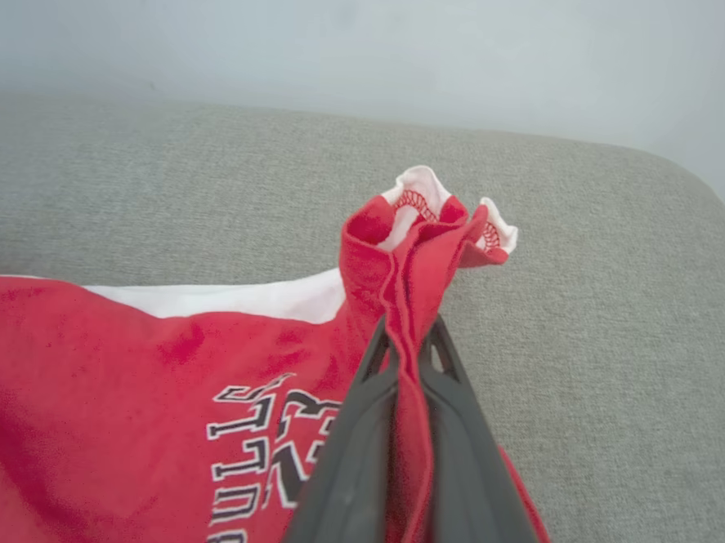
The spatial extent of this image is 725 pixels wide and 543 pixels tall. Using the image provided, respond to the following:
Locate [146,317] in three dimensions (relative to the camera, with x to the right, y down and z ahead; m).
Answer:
(-0.097, 0.021, 0.195)

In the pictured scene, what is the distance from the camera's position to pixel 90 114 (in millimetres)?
319

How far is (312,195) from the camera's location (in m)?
0.26

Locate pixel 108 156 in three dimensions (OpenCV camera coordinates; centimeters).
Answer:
(-16.0, -7.2, 28.3)

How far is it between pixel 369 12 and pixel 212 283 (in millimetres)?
320

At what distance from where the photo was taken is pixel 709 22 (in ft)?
1.13

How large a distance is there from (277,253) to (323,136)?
11.6cm

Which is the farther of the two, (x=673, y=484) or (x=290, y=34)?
(x=290, y=34)

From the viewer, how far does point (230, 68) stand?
0.46 m

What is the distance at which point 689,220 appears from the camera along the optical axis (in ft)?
0.82

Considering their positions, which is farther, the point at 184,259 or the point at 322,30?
the point at 322,30

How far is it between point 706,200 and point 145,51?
54.4cm

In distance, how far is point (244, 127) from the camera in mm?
308

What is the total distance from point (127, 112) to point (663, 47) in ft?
1.57

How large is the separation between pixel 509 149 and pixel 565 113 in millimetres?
201

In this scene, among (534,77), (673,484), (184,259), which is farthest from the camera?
(534,77)

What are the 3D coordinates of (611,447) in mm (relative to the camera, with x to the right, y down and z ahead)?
(112, 79, 157)

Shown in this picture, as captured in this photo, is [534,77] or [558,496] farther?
[534,77]

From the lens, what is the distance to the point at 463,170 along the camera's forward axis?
0.28m

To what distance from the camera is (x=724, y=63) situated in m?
0.36

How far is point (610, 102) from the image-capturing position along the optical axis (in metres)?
0.42

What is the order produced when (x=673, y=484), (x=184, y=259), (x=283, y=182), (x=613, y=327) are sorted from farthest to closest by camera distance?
(x=283, y=182) → (x=184, y=259) → (x=613, y=327) → (x=673, y=484)

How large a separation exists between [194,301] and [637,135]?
500mm
